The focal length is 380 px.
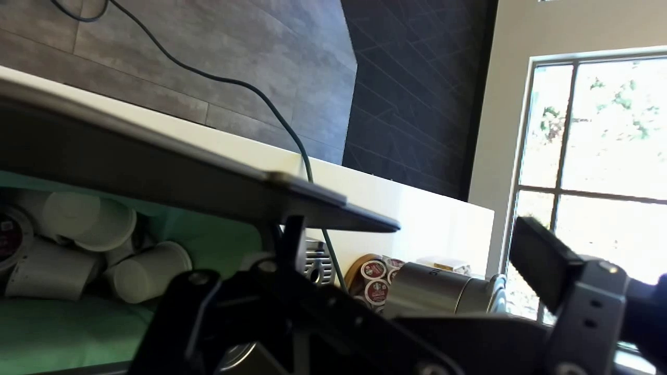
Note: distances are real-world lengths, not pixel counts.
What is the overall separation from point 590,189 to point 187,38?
11.383 ft

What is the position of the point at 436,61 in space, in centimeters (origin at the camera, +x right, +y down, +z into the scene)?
(81.4, -104.0, 311.1)

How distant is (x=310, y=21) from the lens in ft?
6.074

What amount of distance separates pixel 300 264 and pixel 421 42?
3015 mm

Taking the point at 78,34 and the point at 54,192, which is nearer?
the point at 54,192

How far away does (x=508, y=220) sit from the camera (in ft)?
12.075

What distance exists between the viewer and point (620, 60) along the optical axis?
3.341m

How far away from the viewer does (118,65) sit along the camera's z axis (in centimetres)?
118.1

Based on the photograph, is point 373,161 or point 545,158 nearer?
point 373,161

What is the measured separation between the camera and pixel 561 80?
3618 mm

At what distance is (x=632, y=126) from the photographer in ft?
10.653

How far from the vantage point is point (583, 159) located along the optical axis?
3438mm

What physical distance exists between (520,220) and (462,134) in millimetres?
3851

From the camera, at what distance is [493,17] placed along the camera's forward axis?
394.9cm

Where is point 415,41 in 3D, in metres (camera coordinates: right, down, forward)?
(0.573, -1.071, 2.785)

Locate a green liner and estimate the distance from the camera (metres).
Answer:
(68, 333), 0.253 metres

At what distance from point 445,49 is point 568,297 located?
136.59 inches

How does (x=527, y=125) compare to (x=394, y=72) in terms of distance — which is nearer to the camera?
(x=394, y=72)
